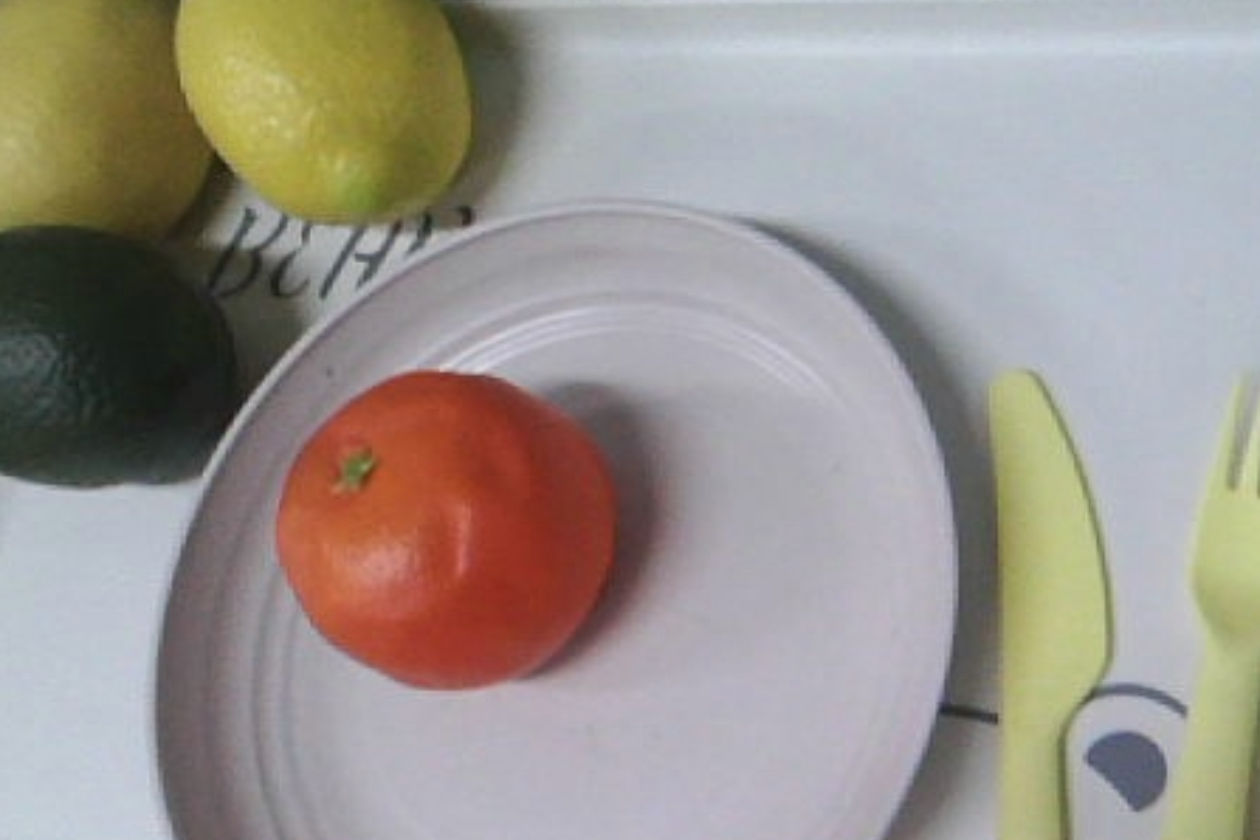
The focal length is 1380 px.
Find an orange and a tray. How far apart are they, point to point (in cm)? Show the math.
Orange: pixel (446, 503), depth ≈ 27.2 cm
Tray: pixel (1137, 193), depth ≈ 30.5 cm
Offset in the image plane ≈ 15.9 cm
Depth offset = 30.5 − 27.2 = 3.3 cm
Straight-line distance = √(offset in the image plane² + depth offset²) = √(15.9² + 3.3²) = 16.2 cm
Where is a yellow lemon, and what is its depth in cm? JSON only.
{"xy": [328, 85], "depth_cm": 31.6}
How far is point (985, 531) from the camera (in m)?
0.298
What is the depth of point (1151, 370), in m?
0.294
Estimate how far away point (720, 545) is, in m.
0.318
